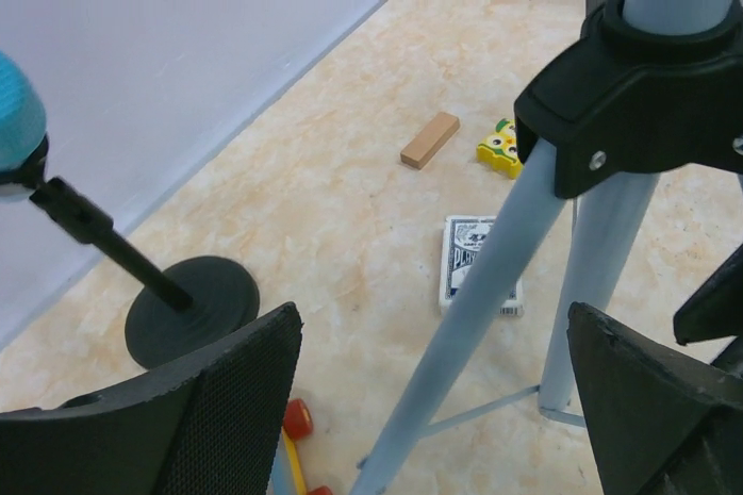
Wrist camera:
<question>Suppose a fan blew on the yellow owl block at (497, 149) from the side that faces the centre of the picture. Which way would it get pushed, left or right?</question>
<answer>right</answer>
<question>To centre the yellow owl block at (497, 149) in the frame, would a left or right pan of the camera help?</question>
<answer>right</answer>
